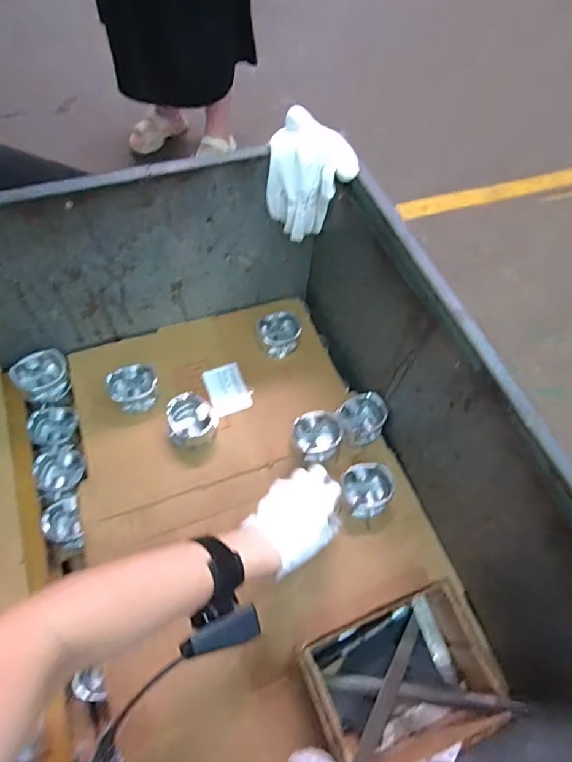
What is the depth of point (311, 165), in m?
0.622
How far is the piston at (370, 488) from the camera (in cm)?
68.3
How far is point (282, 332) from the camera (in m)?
0.794
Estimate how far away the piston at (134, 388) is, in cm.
74.8
